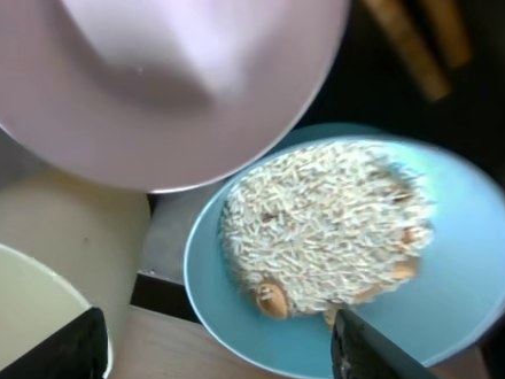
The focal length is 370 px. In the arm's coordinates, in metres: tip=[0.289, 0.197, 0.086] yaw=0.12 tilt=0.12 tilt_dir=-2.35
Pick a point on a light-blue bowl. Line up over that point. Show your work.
Light-blue bowl: pixel (436, 315)
Going straight down, the gripper lands at: (232, 199)
Error right in the picture ≈ 0.090 m
Error up in the picture ≈ -0.041 m
Picture right, in the arm's axes = (cos(yaw), sin(yaw)) = (cos(0.12), sin(0.12)) = (0.993, 0.120)
Picture up, in the arm's axes = (-sin(yaw), cos(yaw)) = (-0.120, 0.993)
Move = error right * picture right + error up * picture up = 0.090 * (0.993, 0.120) + (-0.041) * (-0.120, 0.993) = (0.094, -0.030) m
Goal = tip + move = (0.289, 0.197) + (0.094, -0.030) = (0.383, 0.167) m
Distance to move = sqrt(0.094^2 + (-0.030)^2) = 0.099 m
Already lined up (within 0.02 m)? 0.099 >= 0.02, so no
